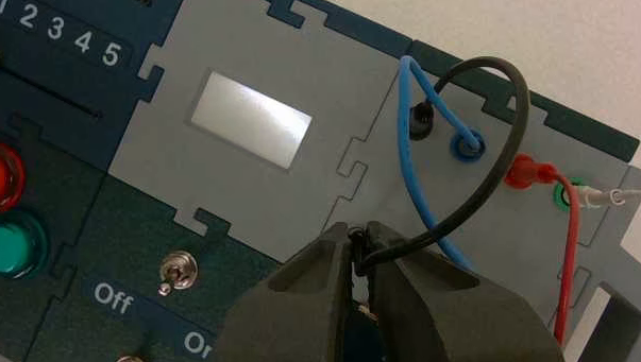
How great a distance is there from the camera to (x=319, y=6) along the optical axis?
0.621 feet

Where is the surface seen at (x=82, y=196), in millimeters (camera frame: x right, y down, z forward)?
(-108, 7, 209)

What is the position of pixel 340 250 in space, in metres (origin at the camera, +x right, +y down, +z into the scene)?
(0.005, 0.017, 0.113)

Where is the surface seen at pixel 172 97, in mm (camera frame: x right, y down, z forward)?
(-65, -37, 200)

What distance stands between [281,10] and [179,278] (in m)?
0.125

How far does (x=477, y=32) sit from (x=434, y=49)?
0.099 metres

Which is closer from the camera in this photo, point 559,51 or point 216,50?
point 216,50

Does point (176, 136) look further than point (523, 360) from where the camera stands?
Yes

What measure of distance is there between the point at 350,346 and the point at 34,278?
0.148 meters

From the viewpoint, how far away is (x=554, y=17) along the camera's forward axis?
0.256 m

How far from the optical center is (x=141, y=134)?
0.203 m

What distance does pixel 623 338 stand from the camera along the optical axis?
0.609 feet

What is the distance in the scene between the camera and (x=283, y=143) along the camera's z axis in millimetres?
195

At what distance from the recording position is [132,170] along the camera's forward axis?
0.671 feet

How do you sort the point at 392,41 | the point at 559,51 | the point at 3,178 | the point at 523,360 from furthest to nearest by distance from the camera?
the point at 559,51 > the point at 3,178 > the point at 392,41 > the point at 523,360

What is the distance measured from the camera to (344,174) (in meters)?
0.191

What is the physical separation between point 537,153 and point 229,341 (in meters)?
0.153

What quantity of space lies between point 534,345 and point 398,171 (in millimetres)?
121

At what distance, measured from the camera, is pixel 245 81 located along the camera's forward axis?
19.6 cm

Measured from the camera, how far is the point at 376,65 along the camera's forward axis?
0.613ft

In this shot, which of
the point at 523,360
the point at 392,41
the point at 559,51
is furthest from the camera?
the point at 559,51

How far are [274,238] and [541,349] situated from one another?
0.452ft
